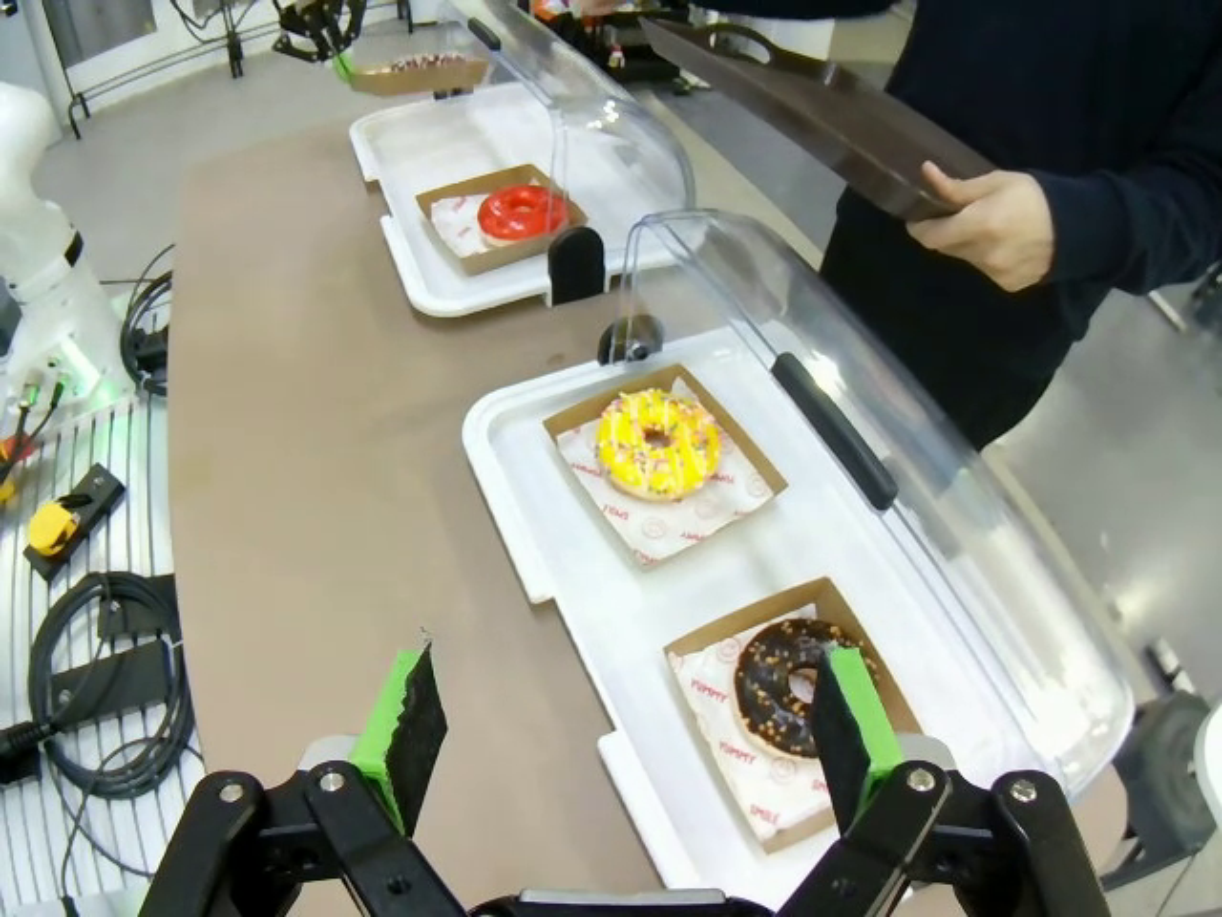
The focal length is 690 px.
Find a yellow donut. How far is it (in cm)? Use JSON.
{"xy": [659, 447], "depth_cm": 50.7}
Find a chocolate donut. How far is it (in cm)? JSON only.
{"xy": [791, 644], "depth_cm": 42.2}
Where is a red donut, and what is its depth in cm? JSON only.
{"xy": [520, 211], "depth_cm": 66.6}
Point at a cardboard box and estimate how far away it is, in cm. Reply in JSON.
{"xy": [821, 593], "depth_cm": 44.4}
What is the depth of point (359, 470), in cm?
51.9
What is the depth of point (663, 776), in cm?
39.6
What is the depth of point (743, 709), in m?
0.400
